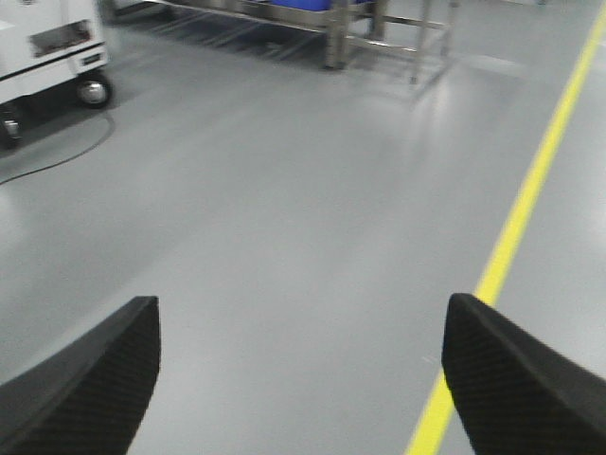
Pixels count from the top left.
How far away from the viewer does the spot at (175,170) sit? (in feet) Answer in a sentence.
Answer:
The camera is separated from the spot at (175,170) by 6.7 feet.
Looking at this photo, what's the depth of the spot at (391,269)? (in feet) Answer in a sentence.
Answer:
Measured from the camera, the spot at (391,269) is 5.1 feet away.
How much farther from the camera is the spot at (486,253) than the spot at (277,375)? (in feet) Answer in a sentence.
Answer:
The extra depth of the spot at (486,253) over the spot at (277,375) is 1.3 feet.
